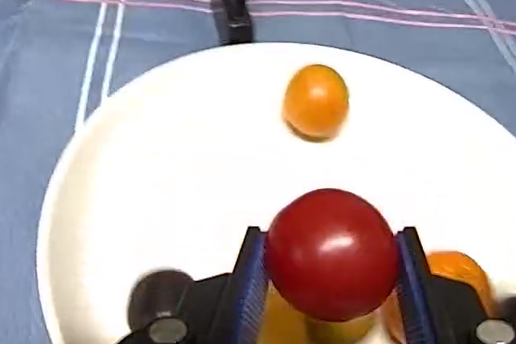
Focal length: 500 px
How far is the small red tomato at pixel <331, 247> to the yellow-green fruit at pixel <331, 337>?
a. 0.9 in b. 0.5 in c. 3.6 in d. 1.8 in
c
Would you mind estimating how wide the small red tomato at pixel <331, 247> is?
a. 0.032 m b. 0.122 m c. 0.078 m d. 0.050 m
a
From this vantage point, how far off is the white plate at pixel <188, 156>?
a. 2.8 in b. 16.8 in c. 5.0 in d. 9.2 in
d
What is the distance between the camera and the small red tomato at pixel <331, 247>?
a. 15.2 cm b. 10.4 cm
b
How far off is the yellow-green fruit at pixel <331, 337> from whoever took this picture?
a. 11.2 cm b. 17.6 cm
b
